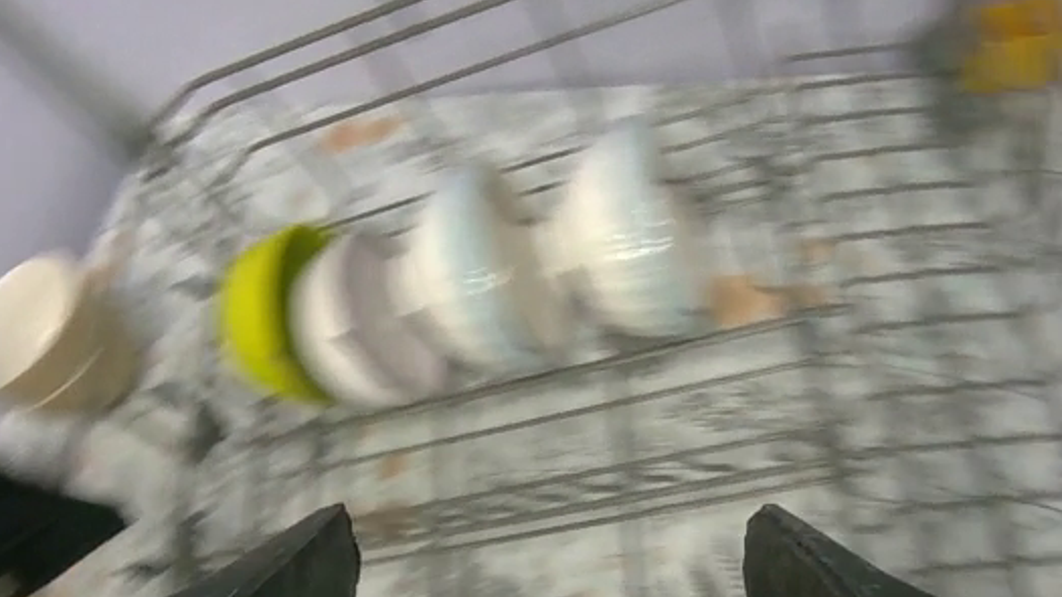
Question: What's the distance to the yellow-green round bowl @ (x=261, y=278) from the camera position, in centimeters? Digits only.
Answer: 48.8

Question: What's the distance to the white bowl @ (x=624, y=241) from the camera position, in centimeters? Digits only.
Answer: 43.1

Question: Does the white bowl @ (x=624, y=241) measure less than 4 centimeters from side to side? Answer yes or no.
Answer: no

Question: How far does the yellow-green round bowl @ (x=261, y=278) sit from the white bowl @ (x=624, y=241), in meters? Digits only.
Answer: 0.206

